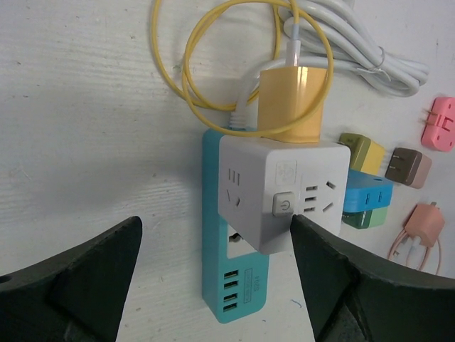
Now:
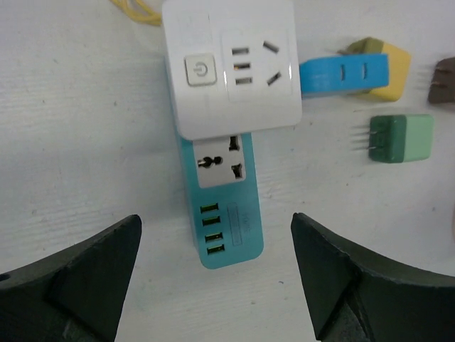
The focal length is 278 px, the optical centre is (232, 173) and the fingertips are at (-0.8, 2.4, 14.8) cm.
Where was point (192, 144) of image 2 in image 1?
[227, 223]
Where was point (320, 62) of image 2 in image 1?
[355, 192]
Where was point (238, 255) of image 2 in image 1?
[246, 310]
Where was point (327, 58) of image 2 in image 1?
[359, 189]
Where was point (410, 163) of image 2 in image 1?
[372, 228]
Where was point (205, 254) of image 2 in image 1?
[222, 311]
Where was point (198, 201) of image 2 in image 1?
[224, 269]
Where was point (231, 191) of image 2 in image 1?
[249, 260]
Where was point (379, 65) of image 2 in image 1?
[388, 192]
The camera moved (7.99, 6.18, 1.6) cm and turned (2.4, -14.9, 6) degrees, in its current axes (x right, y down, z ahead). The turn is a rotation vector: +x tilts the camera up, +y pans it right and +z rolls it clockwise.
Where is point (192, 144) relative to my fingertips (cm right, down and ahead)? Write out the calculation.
Same point in image 1: (227, 223)
Lens distortion: small
Without the rotation = (227, 223) rotated by (-2.4, 14.9, -6) degrees = (307, 233)
Shift in x = 307 - 192 = 115 px
Pixels from centre = 307 - 232 = 75 px
Depth = (focal length · move right - pixels from centre · move ahead) / shift = (278 · 7.99 - 75 · 1.6) / 115 = (2221.22 - 120) / 115 = 2101.22 / 115 = 18.3 cm
Right of the camera = (x - centre x) · depth / focal length = (192 - 232) · 18.3 / 278 = -2.6 cm
Down from the camera = (y - centre y) · depth / focal length = (144 - 173) · 18.3 / 278 = -1.9 cm
Offset = (right, down, depth) - fingertips = (-2.6, -1.9, 18.3) - (-0.8, 2.4, 14.8) = (-1.8, -4.3, 3.5) cm
Is that point where the fingertips would close? no
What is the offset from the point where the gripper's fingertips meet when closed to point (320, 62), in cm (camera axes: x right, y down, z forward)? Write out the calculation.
Same point in image 1: (355, 192)
Lens distortion: small
Without the rotation = (355, 192) rotated by (-2.4, 14.9, -6) degrees = (458, 189)
Shift in x = 458 - 320 = 138 px
Pixels from centre = 458 - 232 = 226 px
Depth = (focal length · move right - pixels from centre · move ahead) / shift = (278 · 7.99 - 226 · 1.6) / 138 = (2221.22 - 361.6) / 138 = 1859.62 / 138 = 13.5 cm
Right of the camera = (x - centre x) · depth / focal length = (320 - 232) · 13.5 / 278 = 4.3 cm
Down from the camera = (y - centre y) · depth / focal length = (62 - 173) · 13.5 / 278 = -5.4 cm
Offset = (right, down, depth) - fingertips = (4.3, -5.4, 13.5) - (-0.8, 2.4, 14.8) = (5.1, -7.8, -1.3) cm
Is that point where the fingertips would close? no
